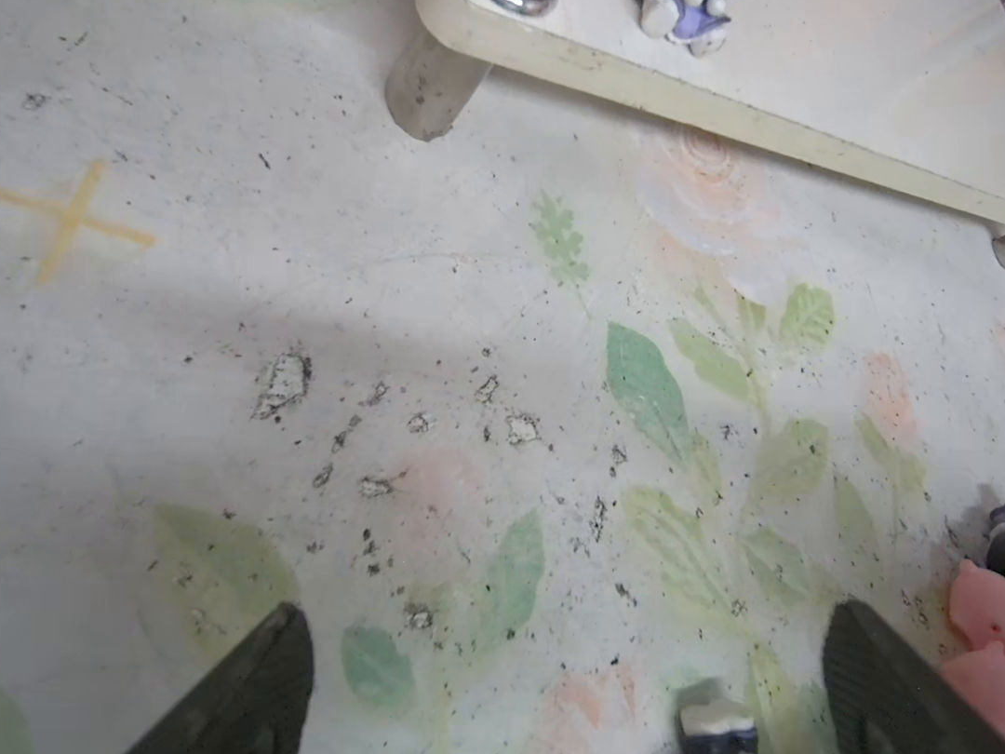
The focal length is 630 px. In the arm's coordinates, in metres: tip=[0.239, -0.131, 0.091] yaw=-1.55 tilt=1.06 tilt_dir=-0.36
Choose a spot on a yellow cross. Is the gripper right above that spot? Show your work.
Yellow cross: pixel (68, 219)
Going straight down, the gripper lands at: (386, 645)
Gap right in the picture ~ -0.087 m
Gap up in the picture ~ 0.084 m
Picture right, in the arm's axes = (cos(yaw), sin(yaw)) = (cos(-1.55), sin(-1.55)) = (0.021, -1.000)
Picture up, in the arm's axes = (-sin(yaw), cos(yaw)) = (1.000, 0.021)
Move = gap right * picture right + gap up * picture up = -0.087 * (0.021, -1.000) + 0.084 * (1.000, 0.021) = (0.082, 0.089) m
New position = tip + move = (0.239, -0.131) + (0.082, 0.089) = (0.321, -0.042) m
Distance to move = sqrt(0.082**2 + 0.089**2) = 0.121 m
Lined up (within 0.02 m)? 0.121 >= 0.02, so no
